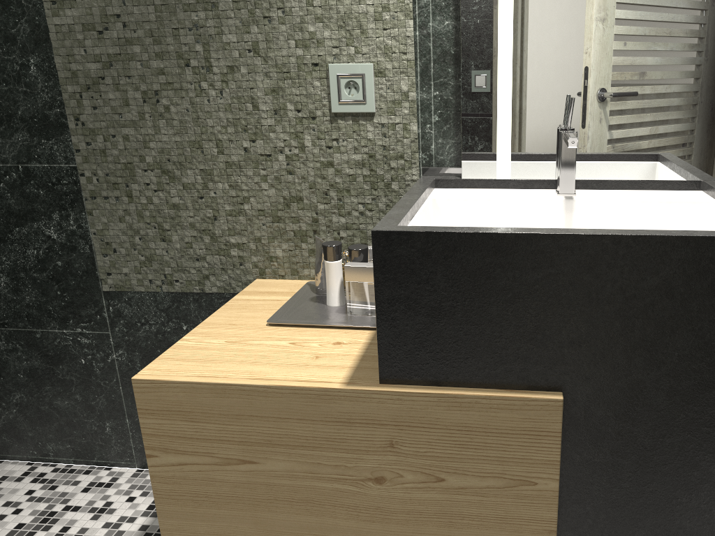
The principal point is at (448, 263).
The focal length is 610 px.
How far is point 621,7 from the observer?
1.50 m

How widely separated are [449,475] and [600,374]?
0.38 m

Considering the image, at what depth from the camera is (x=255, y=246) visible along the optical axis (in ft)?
6.06

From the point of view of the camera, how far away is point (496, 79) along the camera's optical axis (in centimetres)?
158

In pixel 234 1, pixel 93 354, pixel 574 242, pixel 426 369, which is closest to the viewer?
pixel 574 242

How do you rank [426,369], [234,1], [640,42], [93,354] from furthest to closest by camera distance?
[93,354]
[234,1]
[640,42]
[426,369]

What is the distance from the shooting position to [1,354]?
2.08 metres

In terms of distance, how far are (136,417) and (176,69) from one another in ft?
3.87

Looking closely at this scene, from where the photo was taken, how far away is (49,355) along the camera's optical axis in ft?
6.76

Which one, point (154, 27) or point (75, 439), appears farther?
point (75, 439)

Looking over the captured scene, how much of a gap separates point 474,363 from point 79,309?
4.86 ft

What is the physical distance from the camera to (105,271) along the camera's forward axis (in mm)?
1936

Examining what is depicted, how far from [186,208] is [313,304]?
536 millimetres

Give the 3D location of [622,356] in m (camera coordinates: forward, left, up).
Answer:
(1.16, -0.33, -0.18)

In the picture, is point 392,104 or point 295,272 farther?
point 295,272

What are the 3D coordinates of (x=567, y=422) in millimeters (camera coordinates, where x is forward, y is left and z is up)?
(1219, -236, -318)

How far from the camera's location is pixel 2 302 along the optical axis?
6.62 ft

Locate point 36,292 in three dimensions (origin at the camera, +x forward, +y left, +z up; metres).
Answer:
(1.99, 1.35, -0.09)

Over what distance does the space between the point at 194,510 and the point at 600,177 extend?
4.19ft

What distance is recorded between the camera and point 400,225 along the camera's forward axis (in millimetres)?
1209

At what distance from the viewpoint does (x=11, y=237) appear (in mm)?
1940

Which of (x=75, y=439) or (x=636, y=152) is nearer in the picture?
(x=636, y=152)

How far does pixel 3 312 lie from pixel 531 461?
185 cm
